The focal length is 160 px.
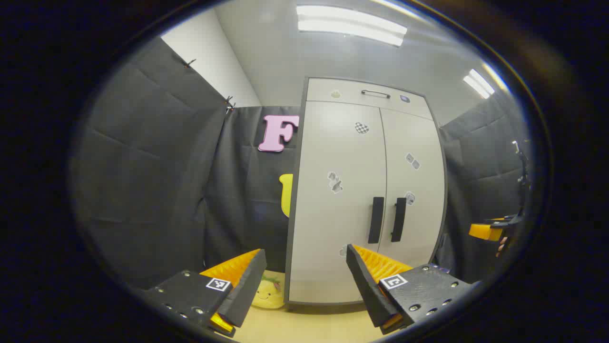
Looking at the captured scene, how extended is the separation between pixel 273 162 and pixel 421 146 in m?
0.81

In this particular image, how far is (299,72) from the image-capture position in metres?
1.79

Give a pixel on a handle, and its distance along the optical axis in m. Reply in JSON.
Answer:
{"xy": [375, 93], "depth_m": 0.464}

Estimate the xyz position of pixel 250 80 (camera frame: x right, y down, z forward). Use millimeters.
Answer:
(-867, -1721, 1930)

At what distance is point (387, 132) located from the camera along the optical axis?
0.42 metres

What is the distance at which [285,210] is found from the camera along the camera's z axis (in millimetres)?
875

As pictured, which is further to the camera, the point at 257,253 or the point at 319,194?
the point at 319,194

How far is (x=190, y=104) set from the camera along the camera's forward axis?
64.4 centimetres

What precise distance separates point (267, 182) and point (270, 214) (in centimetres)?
22.2

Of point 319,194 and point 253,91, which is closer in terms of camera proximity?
point 319,194

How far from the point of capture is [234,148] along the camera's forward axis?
3.132ft

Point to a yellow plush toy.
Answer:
(268, 291)

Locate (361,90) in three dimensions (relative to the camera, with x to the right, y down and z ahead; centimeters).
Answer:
(22.1, -36.1, 47.2)

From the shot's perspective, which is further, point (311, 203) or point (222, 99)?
point (222, 99)

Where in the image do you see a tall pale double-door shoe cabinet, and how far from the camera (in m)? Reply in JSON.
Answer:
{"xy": [333, 229], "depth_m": 0.390}

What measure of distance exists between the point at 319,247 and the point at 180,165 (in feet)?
2.67

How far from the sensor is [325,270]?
1.222 feet

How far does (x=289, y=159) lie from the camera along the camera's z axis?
0.94 metres

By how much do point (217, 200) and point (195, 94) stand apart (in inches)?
32.07

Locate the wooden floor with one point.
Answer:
(309, 326)

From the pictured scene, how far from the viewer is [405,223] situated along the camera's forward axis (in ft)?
1.21
